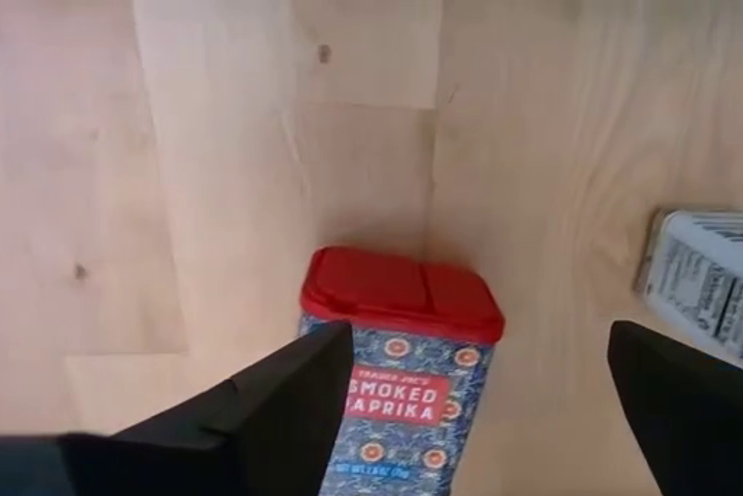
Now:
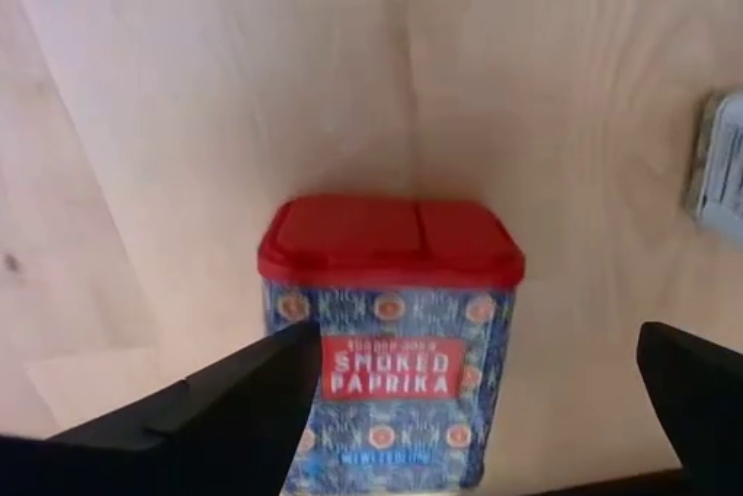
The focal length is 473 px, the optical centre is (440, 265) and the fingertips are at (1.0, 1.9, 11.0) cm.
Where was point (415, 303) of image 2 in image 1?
[417, 345]
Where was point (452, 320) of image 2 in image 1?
[444, 362]
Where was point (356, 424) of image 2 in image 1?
[353, 438]
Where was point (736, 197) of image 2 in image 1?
[671, 291]
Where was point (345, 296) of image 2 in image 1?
[364, 333]
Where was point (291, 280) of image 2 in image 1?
[328, 318]
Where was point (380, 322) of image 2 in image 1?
[387, 357]
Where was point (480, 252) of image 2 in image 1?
[472, 313]
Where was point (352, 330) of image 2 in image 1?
[365, 361]
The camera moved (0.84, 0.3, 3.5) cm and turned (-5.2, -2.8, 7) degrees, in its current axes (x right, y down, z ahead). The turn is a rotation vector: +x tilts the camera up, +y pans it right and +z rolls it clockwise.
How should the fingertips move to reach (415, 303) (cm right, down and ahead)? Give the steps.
In image 1: (417, 345)
Lens distortion: small
Corrected for the turn = (417, 345) rotated by (5.2, 2.8, -7) degrees = (447, 302)
Parallax in x = 447 - 415 = 32 px
Pixels from centre = 447 - 440 = 7 px
Depth = (focal length * move right - pixels from centre * move ahead) / parallax = (473 * 0.84 - 7 * 3.5) / 32 = (397.32 - 24.5) / 32 = 372.82 / 32 = 11.7 cm
Right of the camera = (x - centre x) * depth / focal length = (415 - 440) * 11.7 / 473 = -0.6 cm
Down from the camera = (y - centre y) * depth / focal length = (303 - 265) * 11.7 / 473 = 0.9 cm
From the fingertips = (right, down, depth) - fingertips = (-0.6, 0.9, 11.7) - (1.0, 1.9, 11.0) = (-1.6, -1.0, 0.7) cm
Between the fingers? maybe
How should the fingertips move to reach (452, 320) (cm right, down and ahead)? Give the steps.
In image 1: (444, 362)
Lens distortion: small
Corrected for the turn = (444, 362) rotated by (5.2, 2.8, -7) degrees = (476, 316)
Parallax in x = 476 - 452 = 24 px
Pixels from centre = 476 - 440 = 36 px
Depth = (focal length * move right - pixels from centre * move ahead) / parallax = (473 * 0.84 - 36 * 3.5) / 24 = (397.32 - 126) / 24 = 271.32 / 24 = 11.3 cm
Right of the camera = (x - centre x) * depth / focal length = (452 - 440) * 11.3 / 473 = 0.3 cm
Down from the camera = (y - centre y) * depth / focal length = (320 - 265) * 11.3 / 473 = 1.3 cm
From the fingertips = (right, down, depth) - fingertips = (0.3, 1.3, 11.3) - (1.0, 1.9, 11.0) = (-0.7, -0.6, 0.3) cm
Between the fingers? maybe
